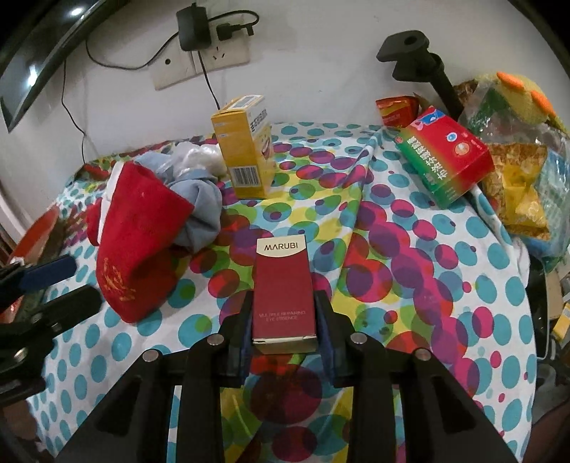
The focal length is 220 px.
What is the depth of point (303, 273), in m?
0.11
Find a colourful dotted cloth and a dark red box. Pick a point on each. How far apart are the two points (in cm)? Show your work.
Colourful dotted cloth: pixel (416, 274), depth ≈ 13.0 cm
Dark red box: pixel (284, 307), depth ≈ 9.6 cm
Gap in the image plane ≈ 9.1 cm
Depth gap = 13.0 − 9.6 = 3.4 cm
Distance = √(gap in the image plane² + depth gap²) = √(9.1² + 3.4²) = 9.7 cm
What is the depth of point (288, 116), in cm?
30.8
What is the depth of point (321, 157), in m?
0.24
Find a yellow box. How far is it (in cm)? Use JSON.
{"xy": [242, 127], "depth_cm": 14.6}
